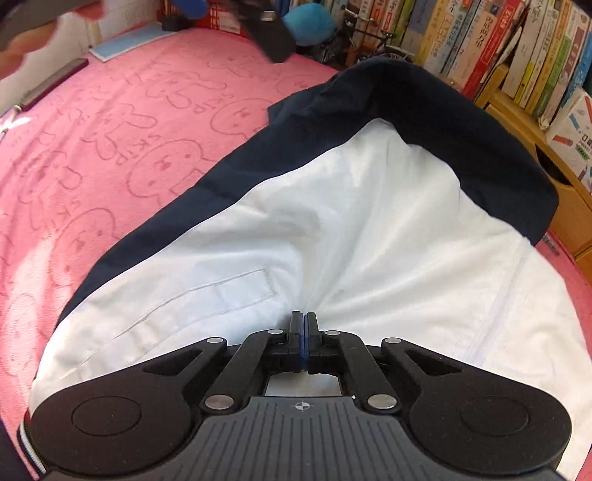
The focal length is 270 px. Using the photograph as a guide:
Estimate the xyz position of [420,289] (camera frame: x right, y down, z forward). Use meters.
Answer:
(0.070, 0.020, 0.154)

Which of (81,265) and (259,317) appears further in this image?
(81,265)

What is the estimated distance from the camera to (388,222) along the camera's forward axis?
0.168 meters

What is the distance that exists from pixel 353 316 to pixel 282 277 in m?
0.043

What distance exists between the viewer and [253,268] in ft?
0.461

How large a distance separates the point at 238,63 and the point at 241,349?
372mm

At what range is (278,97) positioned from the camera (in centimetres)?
27.0

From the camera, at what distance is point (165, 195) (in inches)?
7.43

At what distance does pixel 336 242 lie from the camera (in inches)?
5.96

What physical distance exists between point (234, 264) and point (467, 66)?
0.366 meters

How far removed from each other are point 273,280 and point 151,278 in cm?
6.7

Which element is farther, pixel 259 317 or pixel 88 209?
pixel 88 209

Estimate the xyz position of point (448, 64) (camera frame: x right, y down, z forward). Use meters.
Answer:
(0.195, -0.254, 0.263)

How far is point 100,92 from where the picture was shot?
9.56 inches

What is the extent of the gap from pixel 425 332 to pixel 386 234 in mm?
64

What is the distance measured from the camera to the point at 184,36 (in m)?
0.346

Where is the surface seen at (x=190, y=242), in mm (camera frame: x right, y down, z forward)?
(-61, -7, 142)

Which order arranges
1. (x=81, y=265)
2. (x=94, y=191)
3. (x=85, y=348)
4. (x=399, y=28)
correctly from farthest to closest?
(x=399, y=28) → (x=94, y=191) → (x=81, y=265) → (x=85, y=348)

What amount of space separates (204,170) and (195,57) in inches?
9.87

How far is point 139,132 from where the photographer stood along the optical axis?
0.709 ft

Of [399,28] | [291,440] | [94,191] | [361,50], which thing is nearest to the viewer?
[291,440]

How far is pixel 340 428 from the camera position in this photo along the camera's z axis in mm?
48

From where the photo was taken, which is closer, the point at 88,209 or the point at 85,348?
the point at 85,348
